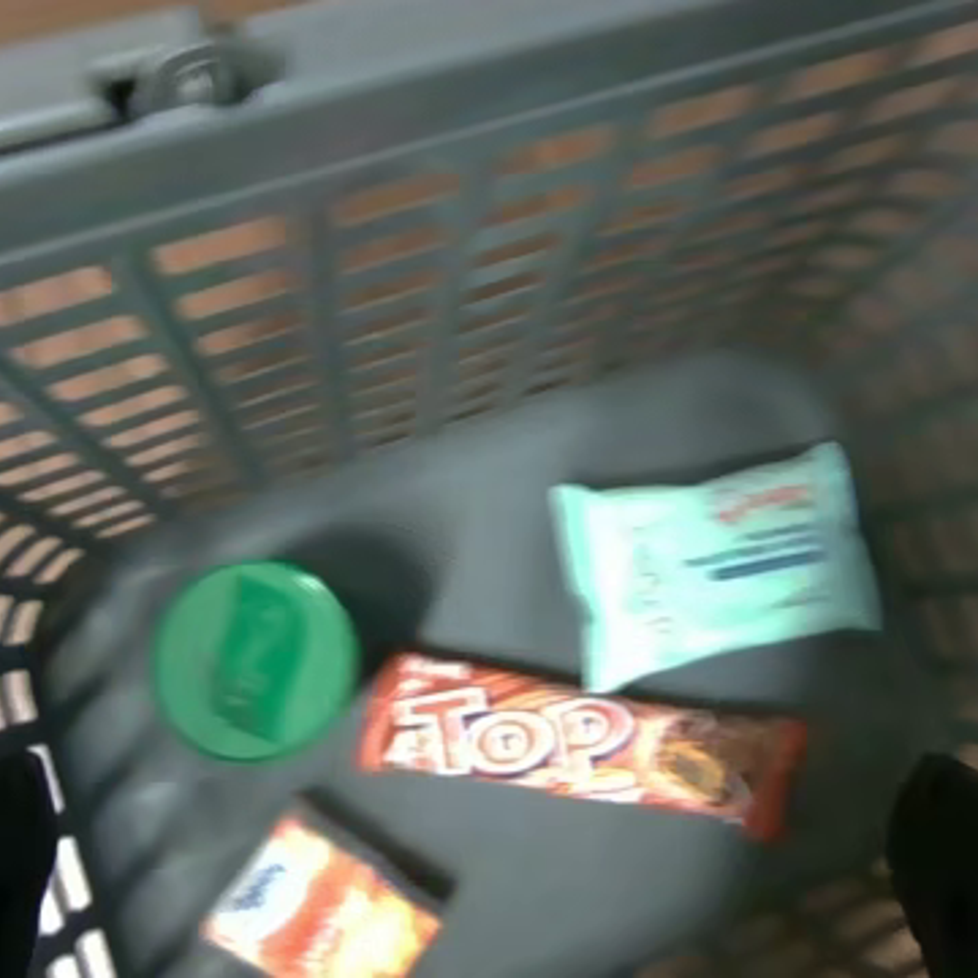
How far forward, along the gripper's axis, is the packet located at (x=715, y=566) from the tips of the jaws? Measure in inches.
Roughly 9.7 inches ahead of the tips.
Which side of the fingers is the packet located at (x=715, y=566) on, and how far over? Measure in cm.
My estimate is 10.5 centimeters right.
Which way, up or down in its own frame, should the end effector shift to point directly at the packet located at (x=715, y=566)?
Go down.
